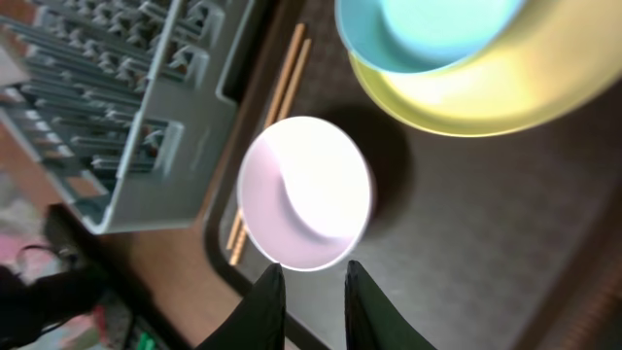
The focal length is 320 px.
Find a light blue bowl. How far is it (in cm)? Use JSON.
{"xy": [406, 35], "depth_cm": 24.5}
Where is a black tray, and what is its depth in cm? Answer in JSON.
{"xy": [496, 203], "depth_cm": 21.8}
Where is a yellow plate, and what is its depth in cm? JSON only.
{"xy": [551, 62], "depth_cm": 19.9}
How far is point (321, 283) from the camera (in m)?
0.29
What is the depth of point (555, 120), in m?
0.20
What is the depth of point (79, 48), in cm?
49.2
